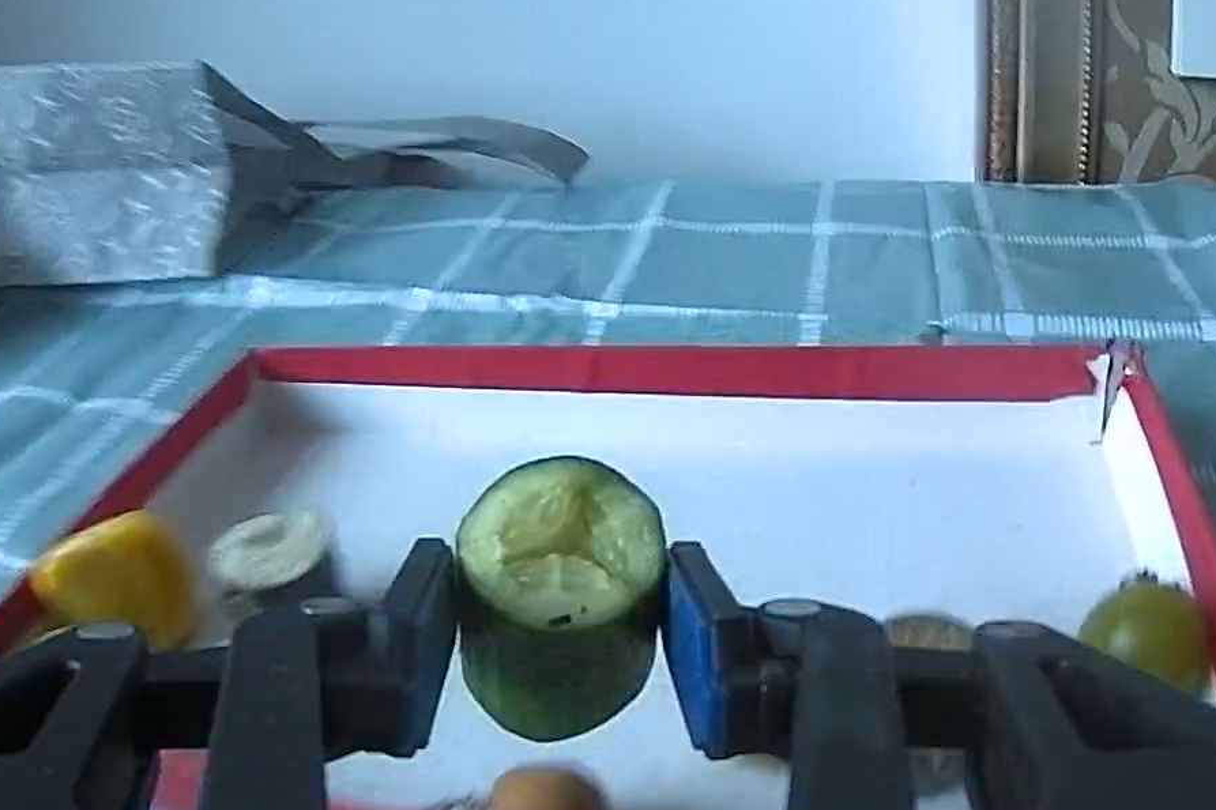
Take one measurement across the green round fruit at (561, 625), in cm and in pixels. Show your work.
Real span ~ 4.0 cm
Opposite edges: (561, 456), (561, 738)
Span in pixels = 738 - 456 = 282 px
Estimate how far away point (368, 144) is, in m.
0.596
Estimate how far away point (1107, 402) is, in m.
0.300
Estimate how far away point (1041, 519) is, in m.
0.278
